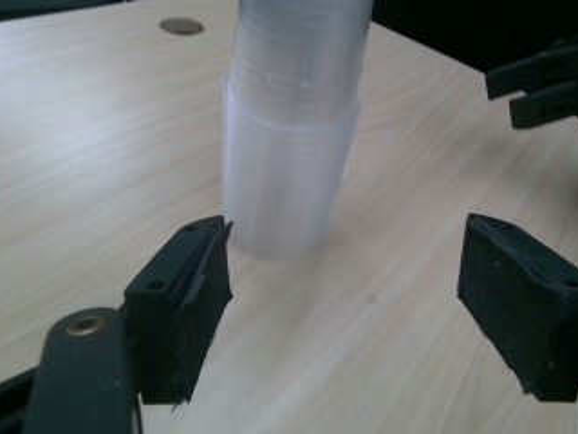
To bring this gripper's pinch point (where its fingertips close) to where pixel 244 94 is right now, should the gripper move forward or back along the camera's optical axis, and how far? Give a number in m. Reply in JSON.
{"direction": "forward", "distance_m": 0.064}

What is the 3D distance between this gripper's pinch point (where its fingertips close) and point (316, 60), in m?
0.09

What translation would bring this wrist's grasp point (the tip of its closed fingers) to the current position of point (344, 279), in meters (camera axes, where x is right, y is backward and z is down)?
(0.020, -0.130, 0.031)

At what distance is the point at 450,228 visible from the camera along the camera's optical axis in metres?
0.29

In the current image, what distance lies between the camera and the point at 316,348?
0.21m

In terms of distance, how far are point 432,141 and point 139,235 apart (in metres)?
0.27

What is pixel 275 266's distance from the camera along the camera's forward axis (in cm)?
24.3

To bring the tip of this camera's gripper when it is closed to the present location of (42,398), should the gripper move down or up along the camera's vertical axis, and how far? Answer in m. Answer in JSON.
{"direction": "down", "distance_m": 0.017}

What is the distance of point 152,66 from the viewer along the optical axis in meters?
0.39

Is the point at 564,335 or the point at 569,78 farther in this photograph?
the point at 569,78

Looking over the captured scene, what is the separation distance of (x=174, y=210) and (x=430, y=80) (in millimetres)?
349

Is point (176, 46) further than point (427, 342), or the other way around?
point (176, 46)

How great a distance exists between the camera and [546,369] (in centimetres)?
6.8

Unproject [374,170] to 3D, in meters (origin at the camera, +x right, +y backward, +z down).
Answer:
(0.071, -0.322, -0.038)

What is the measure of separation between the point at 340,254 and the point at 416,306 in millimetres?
57

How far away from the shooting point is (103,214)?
25.3 centimetres

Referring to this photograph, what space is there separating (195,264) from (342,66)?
12.8cm

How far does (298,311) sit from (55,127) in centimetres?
23.3

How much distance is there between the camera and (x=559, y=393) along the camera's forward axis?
69 mm

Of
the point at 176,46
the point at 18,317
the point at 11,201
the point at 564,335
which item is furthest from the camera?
the point at 176,46

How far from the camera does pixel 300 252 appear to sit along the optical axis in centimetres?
25.0

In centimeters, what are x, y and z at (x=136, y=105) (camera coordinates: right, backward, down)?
(-12.9, -33.7, -9.4)

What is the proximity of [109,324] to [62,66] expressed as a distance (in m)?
0.38

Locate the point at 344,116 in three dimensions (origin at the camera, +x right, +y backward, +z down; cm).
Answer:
(2.7, -19.4, -5.0)

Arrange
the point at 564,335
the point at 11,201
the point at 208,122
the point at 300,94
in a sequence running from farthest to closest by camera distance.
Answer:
the point at 208,122 > the point at 11,201 > the point at 300,94 > the point at 564,335

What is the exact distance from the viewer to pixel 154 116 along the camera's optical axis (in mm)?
330

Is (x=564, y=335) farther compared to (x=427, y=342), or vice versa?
(x=427, y=342)
